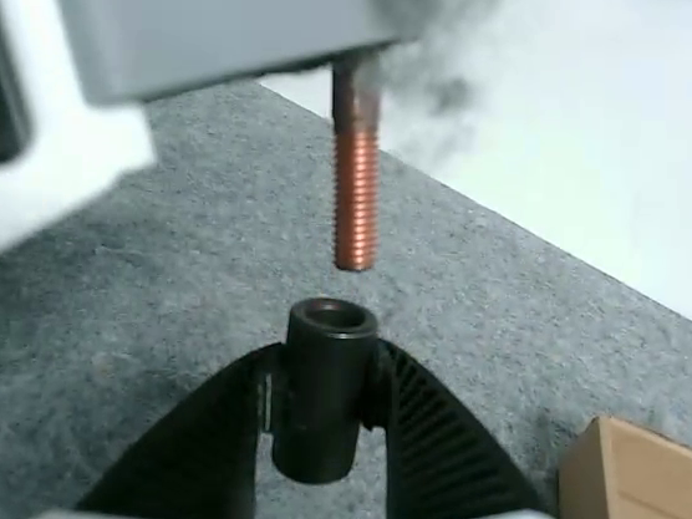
in the picture how much farther away the point at x=615, y=15 is than the black sleeve seen at x=324, y=380
1. 245mm
2. 156mm
1
in the picture how much farther away the point at x=678, y=235 is than the point at x=661, y=476
1. 261mm
2. 149mm
2
in the picture how much farther away the point at x=264, y=225 is than the point at x=75, y=288
1. 83mm
2. 166mm
1
Estimate the distance from the camera to the point at x=525, y=138.
1. 421mm
2. 645mm
3. 179mm
4. 274mm
1
What's the depth of the point at x=683, y=146 in this frame?
1. 172mm
2. 374mm
3. 79mm
2
Compute the norm of the vector from the point at x=525, y=138 to the black sleeve seen at x=324, y=380.
1. 355mm
2. 162mm
3. 779mm
1
